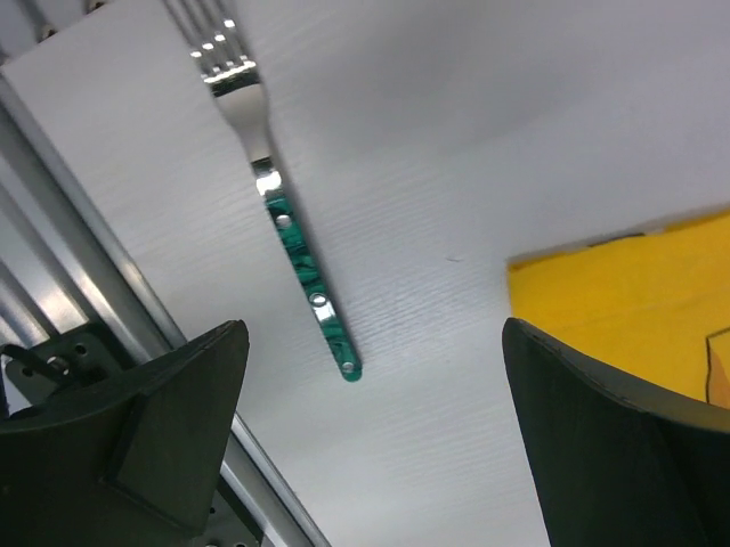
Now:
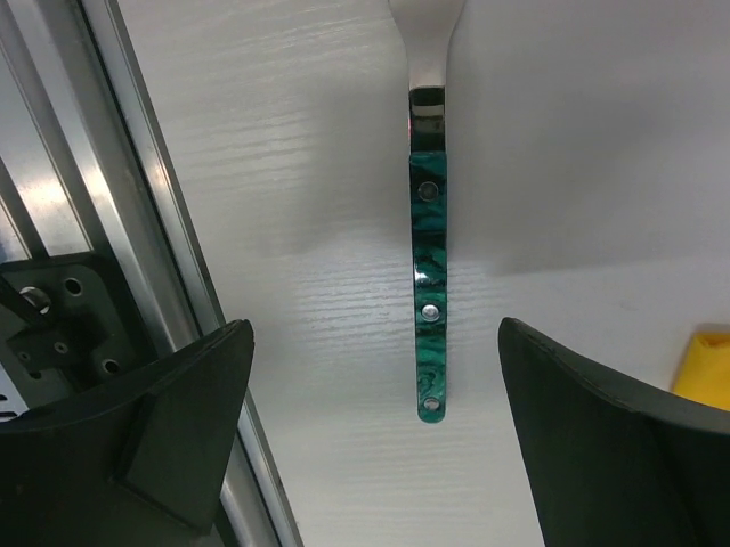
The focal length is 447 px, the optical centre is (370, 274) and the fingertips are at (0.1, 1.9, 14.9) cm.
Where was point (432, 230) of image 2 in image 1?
[296, 245]
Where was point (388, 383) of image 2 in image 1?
[314, 360]
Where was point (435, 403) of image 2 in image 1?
[350, 366]
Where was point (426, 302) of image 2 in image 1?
[313, 294]
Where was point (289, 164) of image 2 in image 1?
[197, 228]
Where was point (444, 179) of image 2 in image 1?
[291, 211]
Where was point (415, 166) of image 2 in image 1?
[271, 208]
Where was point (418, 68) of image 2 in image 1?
[252, 149]
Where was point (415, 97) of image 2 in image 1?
[256, 167]
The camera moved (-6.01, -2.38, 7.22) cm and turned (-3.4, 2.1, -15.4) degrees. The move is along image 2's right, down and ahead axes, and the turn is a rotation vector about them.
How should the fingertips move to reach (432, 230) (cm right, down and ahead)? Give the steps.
Match in image 1: (296, 245)
Lens distortion: small
Without the rotation = (296, 245) rotated by (3.4, -2.1, 15.4) degrees = (293, 197)
Parallax in x = 293 - 432 = -139 px
Pixels from centre = 293 - 370 = -77 px
Depth = (focal length × move right - pixels from centre × move ahead) / parallax = (447 × (-6.01) - (-77) × 7.22) / (-139) = (-2686.47 - (-555.94)) / (-139) = -2130.53 / (-139) = 15.3 cm
Right of the camera = (x - centre x) × depth / focal length = (432 - 370) × 15.3 / 447 = 2.1 cm
Down from the camera = (y - centre y) × depth / focal length = (230 - 274) × 15.3 / 447 = -1.5 cm
Offset = (right, down, depth) - fingertips = (2.1, -1.5, 15.3) - (0.1, 1.9, 14.9) = (2.0, -3.4, 0.4) cm
Between the fingers? no
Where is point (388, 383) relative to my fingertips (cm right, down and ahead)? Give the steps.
Match in image 1: (314, 360)
Lens distortion: small
Without the rotation = (314, 360) rotated by (3.4, -2.1, 15.4) degrees = (281, 313)
Parallax in x = 281 - 388 = -107 px
Pixels from centre = 281 - 370 = -89 px
Depth = (focal length × move right - pixels from centre × move ahead) / parallax = (447 × (-6.01) - (-89) × 7.22) / (-107) = (-2686.47 - (-642.58)) / (-107) = -2043.89 / (-107) = 19.1 cm
Right of the camera = (x - centre x) × depth / focal length = (388 - 370) × 19.1 / 447 = 0.8 cm
Down from the camera = (y - centre y) × depth / focal length = (383 - 274) × 19.1 / 447 = 4.7 cm
Offset = (right, down, depth) - fingertips = (0.8, 4.7, 19.1) - (0.1, 1.9, 14.9) = (0.7, 2.8, 4.2) cm
Between the fingers? no
